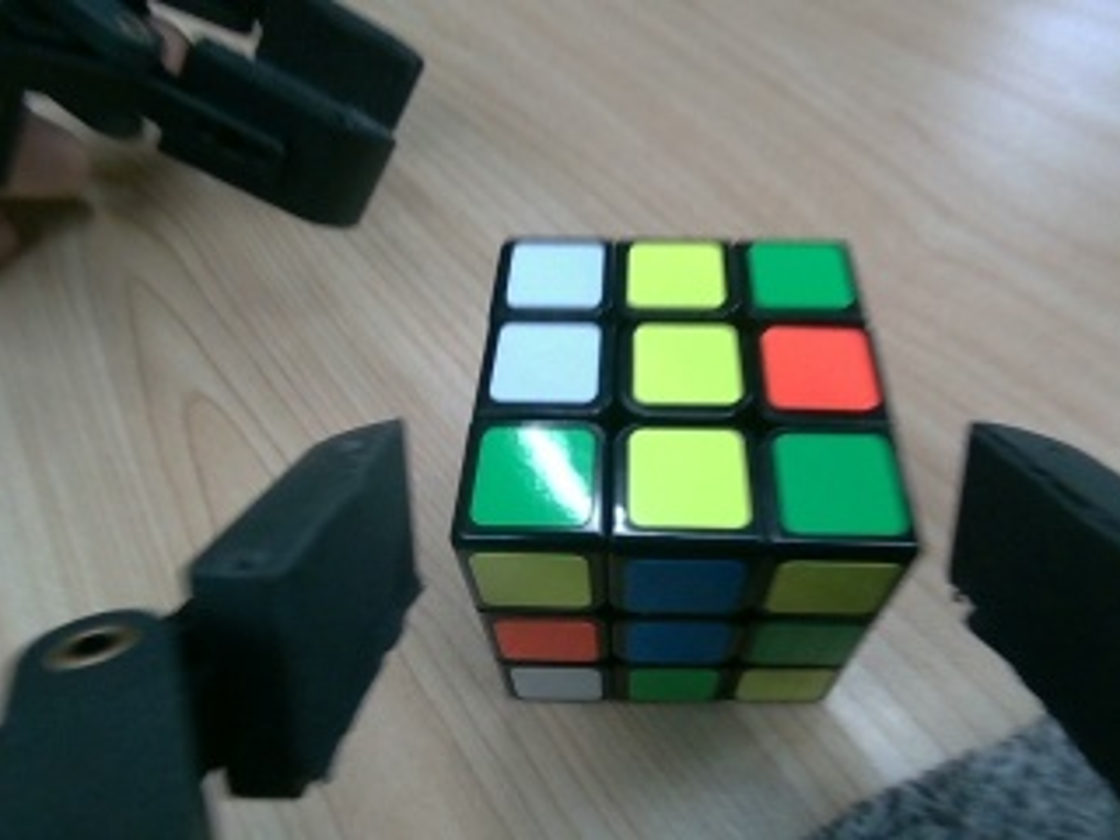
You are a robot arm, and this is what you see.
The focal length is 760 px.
Would the cube go between two walls 33mm apart? no
